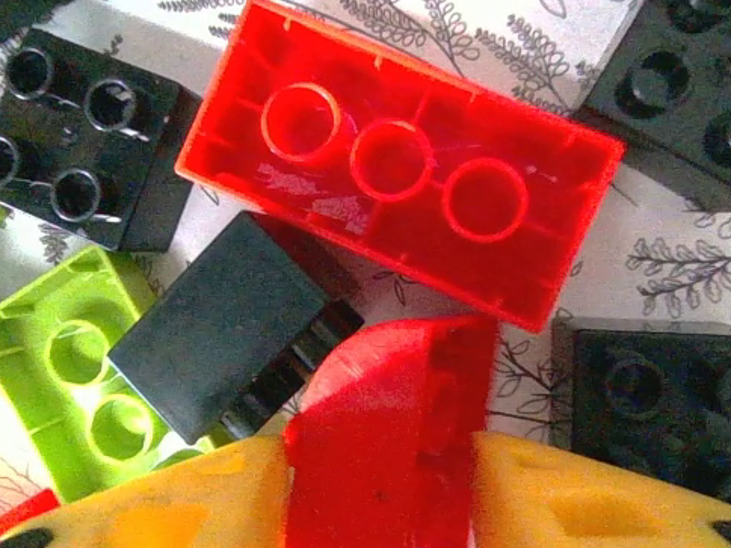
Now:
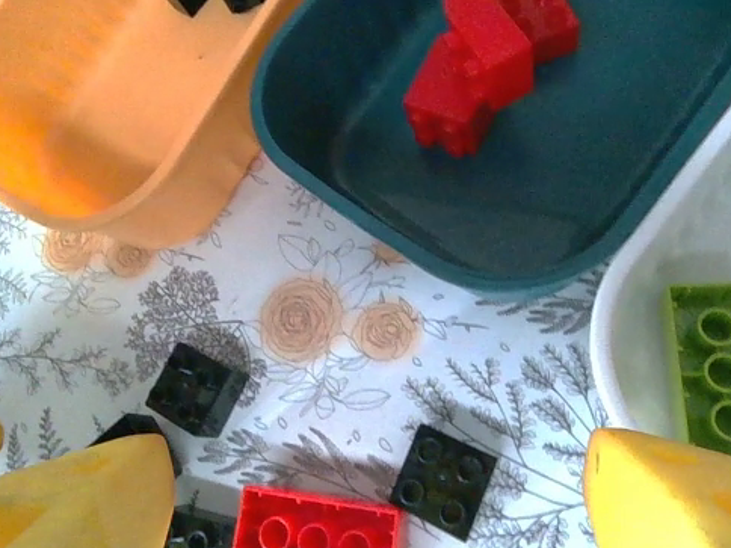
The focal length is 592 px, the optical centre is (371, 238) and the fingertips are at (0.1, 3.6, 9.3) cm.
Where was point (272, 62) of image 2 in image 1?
out of view
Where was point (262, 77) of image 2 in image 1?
out of view
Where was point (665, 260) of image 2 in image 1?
out of view
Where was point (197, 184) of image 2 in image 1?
out of view
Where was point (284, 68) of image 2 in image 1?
out of view
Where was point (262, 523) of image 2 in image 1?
[274, 89]
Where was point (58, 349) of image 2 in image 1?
out of view
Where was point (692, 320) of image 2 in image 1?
out of view
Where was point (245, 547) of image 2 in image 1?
[224, 131]
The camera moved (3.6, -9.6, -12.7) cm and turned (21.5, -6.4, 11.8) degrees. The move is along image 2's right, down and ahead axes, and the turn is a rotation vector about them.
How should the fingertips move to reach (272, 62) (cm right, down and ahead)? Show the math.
Match in image 1: out of view, so can't triangulate
Depth ≈ 24.6 cm
Right of the camera = (x − centre x) × depth / focal length = (272 − 371) × 24.6 / 592 = -4.1 cm
Down from the camera = (y − centre y) × depth / focal length = (62 − 238) × 24.6 / 592 = -7.3 cm
From the fingertips = (right, down, depth) − fingertips = (-4.1, -7.3, 24.6) − (0.1, 3.6, 9.3) = (-4.2, -10.9, 15.3) cm
Between the fingers? no
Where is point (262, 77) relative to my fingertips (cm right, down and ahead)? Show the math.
Match in image 1: out of view, so can't triangulate
Depth ≈ 24.4 cm
Right of the camera = (x − centre x) × depth / focal length = (262 − 371) × 24.4 / 592 = -4.5 cm
Down from the camera = (y − centre y) × depth / focal length = (77 − 238) × 24.4 / 592 = -6.6 cm
From the fingertips = (right, down, depth) − fingertips = (-4.5, -6.6, 24.4) − (0.1, 3.6, 9.3) = (-4.6, -10.2, 15.1) cm
Between the fingers? no
